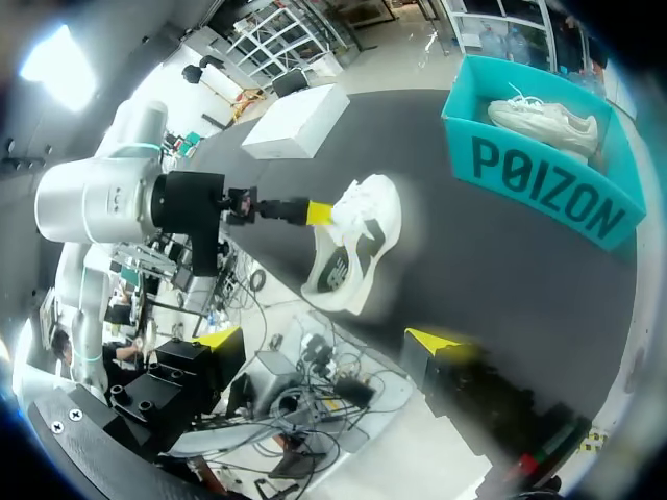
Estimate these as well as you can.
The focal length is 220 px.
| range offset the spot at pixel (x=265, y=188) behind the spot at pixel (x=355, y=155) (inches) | 7.6 |
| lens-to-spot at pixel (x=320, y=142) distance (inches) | 25.3 |
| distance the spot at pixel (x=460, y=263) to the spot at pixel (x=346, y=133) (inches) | 19.7 |
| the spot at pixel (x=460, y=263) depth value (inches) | 12.9 |
